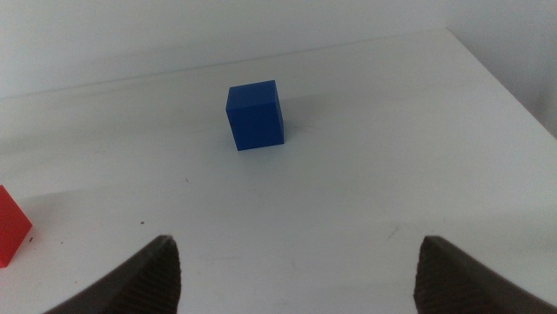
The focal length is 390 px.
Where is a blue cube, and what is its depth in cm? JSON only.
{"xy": [257, 115], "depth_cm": 39.8}
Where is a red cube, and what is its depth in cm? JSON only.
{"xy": [10, 228], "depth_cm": 34.9}
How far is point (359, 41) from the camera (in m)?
0.618
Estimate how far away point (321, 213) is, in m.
0.325
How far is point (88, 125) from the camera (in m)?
0.540
